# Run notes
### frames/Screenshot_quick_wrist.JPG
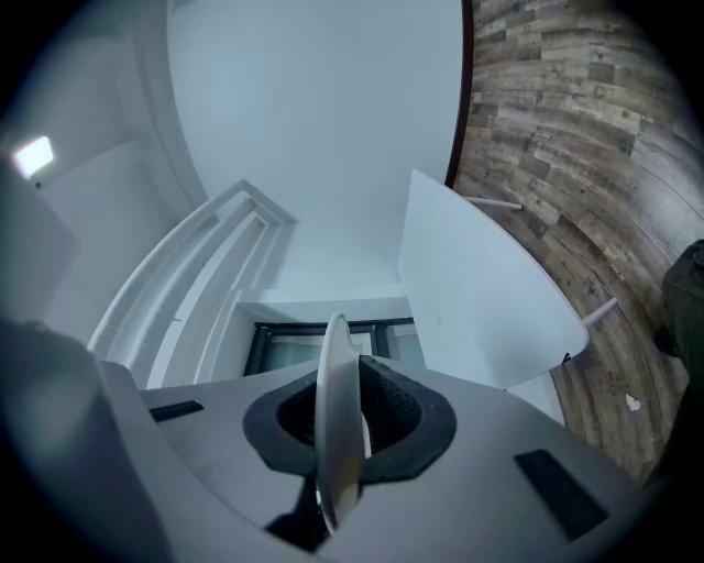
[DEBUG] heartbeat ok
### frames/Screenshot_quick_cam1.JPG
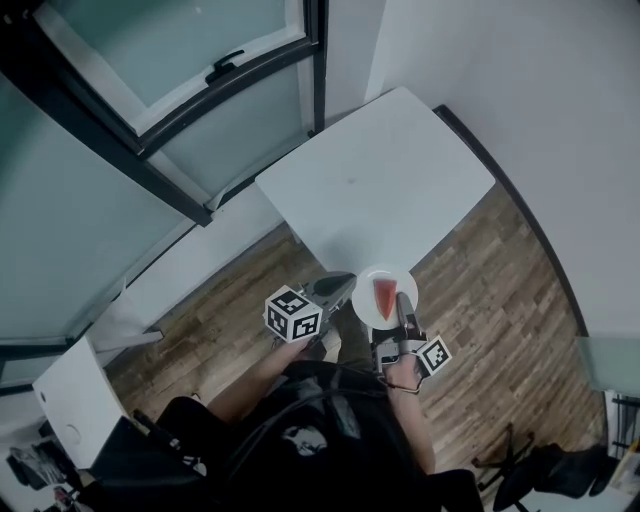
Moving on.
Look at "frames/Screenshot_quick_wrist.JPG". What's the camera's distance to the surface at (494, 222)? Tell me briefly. About 27.6 centimeters.
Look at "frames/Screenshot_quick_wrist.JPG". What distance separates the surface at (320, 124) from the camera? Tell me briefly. It's roughly 96.3 centimeters from the lens.
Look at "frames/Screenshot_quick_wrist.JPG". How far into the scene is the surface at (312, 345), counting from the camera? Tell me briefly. Around 109.3 centimeters.
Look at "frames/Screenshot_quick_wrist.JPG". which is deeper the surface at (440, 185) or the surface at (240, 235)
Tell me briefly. The surface at (240, 235) sits farther back.
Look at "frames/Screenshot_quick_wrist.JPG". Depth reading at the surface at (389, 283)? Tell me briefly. The depth is 102.1 centimeters.
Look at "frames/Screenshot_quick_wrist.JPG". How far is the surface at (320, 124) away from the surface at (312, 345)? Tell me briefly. Roughly 162.2 centimeters in a straight line.
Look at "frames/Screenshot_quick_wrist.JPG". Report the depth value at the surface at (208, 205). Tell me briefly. The camera is 88.0 centimeters from the surface at (208, 205).
